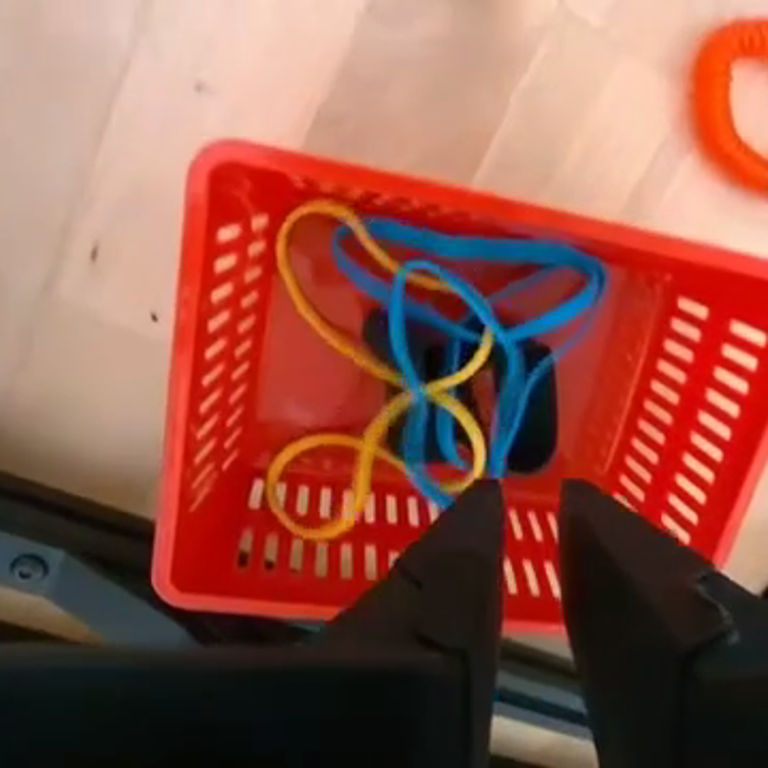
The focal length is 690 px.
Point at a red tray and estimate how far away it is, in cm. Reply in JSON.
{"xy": [711, 350], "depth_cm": 20.5}
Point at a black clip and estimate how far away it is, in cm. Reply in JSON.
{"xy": [536, 425], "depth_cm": 21.4}
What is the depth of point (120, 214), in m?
0.19
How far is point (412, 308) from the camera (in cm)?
19.3
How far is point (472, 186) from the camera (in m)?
0.20
